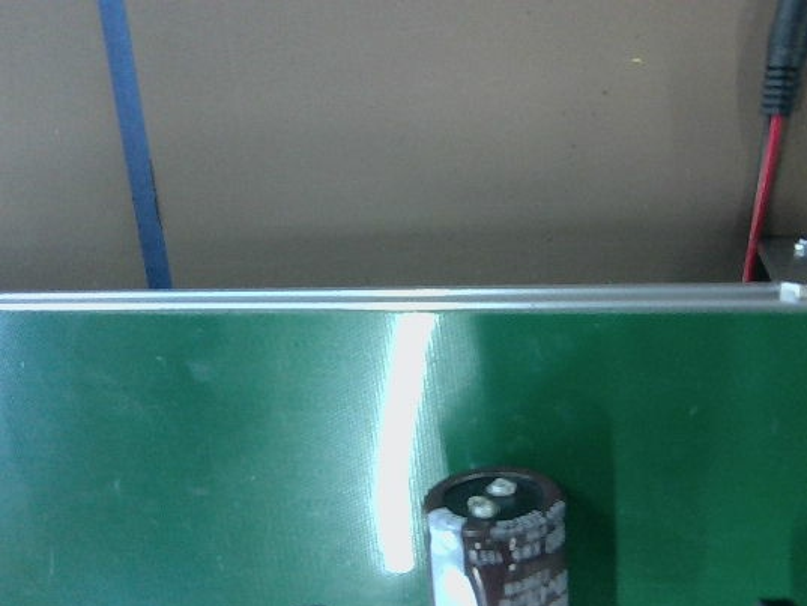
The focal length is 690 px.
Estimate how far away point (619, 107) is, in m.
0.198
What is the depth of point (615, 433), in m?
0.153
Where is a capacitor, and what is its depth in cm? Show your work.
Position in the image: (496, 519)
Edge pixels: (432, 598), (566, 593)
Span in the image = √((566 - 432)² + (598 - 593)²) = 134 px
Real span ≈ 2.9 cm
Depth = focal length · real span / span in the image = 690 · 2.9 / 134 = 14.9 cm
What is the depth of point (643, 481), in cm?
15.5
